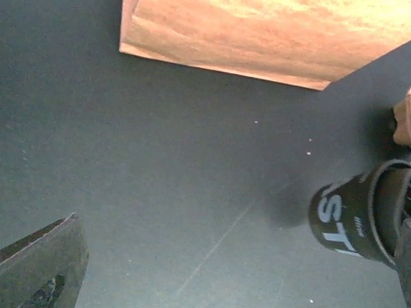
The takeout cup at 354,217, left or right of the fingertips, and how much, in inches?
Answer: Right by 3.5 in.
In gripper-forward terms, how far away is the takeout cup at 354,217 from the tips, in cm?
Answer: 14.4 cm.
